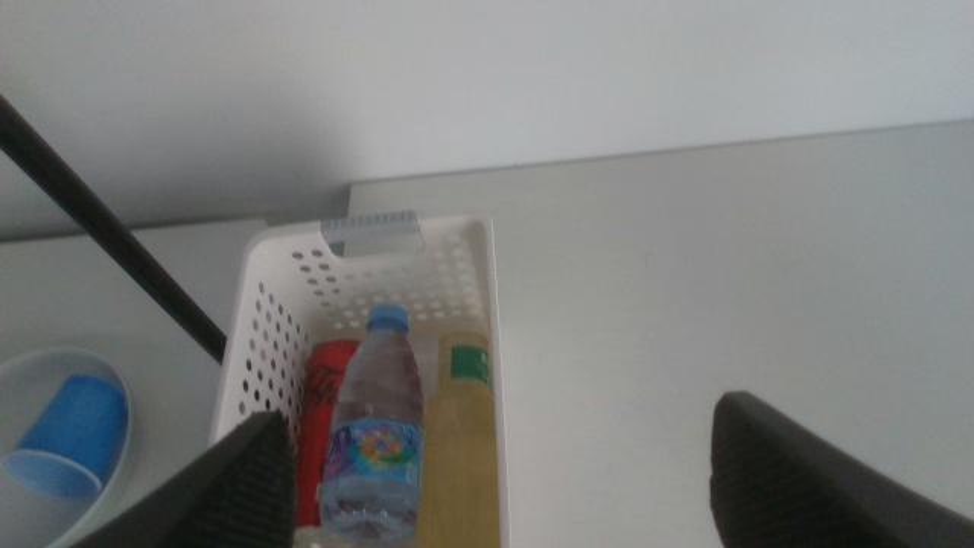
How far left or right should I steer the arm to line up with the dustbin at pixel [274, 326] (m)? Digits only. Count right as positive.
-0.158
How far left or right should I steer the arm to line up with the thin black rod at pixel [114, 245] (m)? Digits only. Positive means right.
-0.217
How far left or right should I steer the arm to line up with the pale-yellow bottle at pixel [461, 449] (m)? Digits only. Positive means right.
-0.021
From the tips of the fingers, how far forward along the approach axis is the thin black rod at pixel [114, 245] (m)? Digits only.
0.279
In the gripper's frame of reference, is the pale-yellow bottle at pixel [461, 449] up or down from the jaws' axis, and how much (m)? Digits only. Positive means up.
-0.207
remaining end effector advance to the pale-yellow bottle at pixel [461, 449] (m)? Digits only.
0.283
